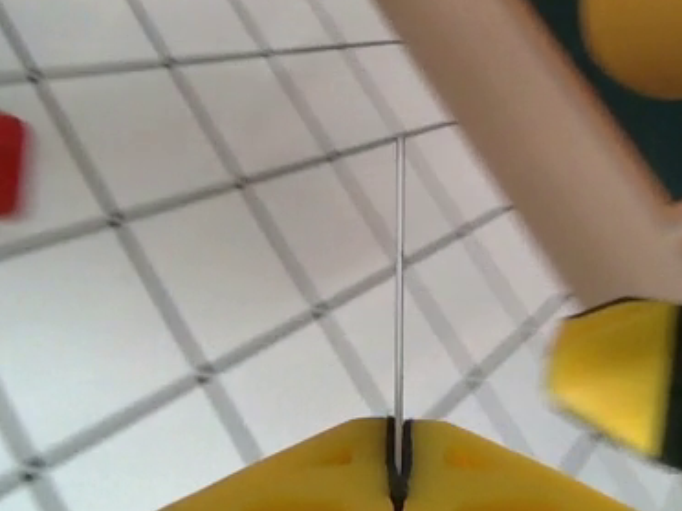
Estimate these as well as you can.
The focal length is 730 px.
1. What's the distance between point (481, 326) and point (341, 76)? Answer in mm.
About 244 mm, straight-line.
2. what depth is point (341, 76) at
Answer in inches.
It's 24.5 in away.
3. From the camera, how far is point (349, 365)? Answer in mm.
I'd estimate 472 mm.
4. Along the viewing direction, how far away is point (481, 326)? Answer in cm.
Depth: 57.9 cm.
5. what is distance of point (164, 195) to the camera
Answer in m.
Close to 0.443 m.
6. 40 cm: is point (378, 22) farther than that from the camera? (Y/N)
Y
